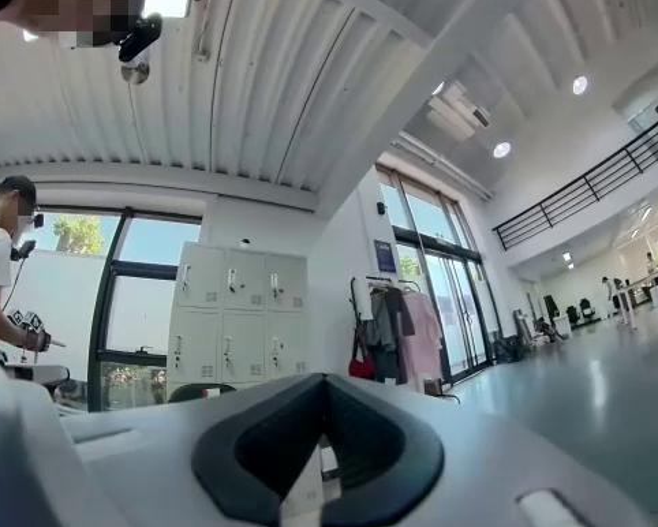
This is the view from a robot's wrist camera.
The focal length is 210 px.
Which one is more distant from the lens: point (227, 286) or point (253, 212)? Reply in plain English. Between point (253, 212) and point (227, 286), the one that lies farther from the camera is point (253, 212).
I'd like the distance from the camera to point (260, 260). A rough figure will do. Reply in plain English. In camera coordinates, point (260, 260) has a depth of 5 feet.
Which is the more faraway one, point (287, 142) or point (258, 358)? Reply in plain English. Of point (287, 142) and point (258, 358), the more distant from the viewpoint is point (287, 142).
If I'm looking through this camera, how far away is point (346, 355)? A rough figure will do. Reply in plain English. Seen from the camera, point (346, 355) lies at a depth of 6 feet.
what depth is point (176, 182) at
A rough figure will do. Reply in plain English. The estimated depth of point (176, 182) from the camera is 6 feet.
How far are point (346, 355) and point (253, 212) from each other? A rough figure will do. Reply in plain English. The distance of point (346, 355) from point (253, 212) is about 6 feet.
